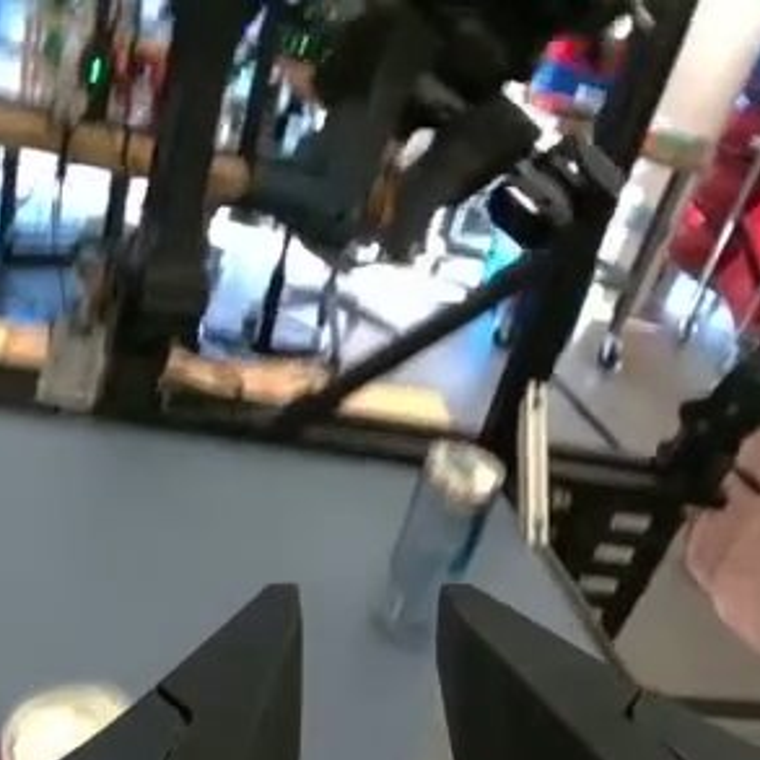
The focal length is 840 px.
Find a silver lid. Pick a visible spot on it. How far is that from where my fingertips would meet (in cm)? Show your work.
Where the fingertips would meet: pixel (369, 619), depth ~ 11.0 cm
Silver lid: pixel (465, 470), depth ~ 55.3 cm
Forward = object depth - fingertip depth = 55.3 - 11.0 = 44.3 cm
Right of the fingertips ~ 10.5 cm
Down from the fingertips ~ -2.0 cm
Total distance = sqrt(forward**2 + right**2 + down**2) = sqrt(44.3**2 + 10.5**2 + (-2.0)**2) = 45.6 cm
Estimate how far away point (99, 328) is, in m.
0.72
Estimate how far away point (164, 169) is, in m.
0.65
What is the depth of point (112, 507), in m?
0.65
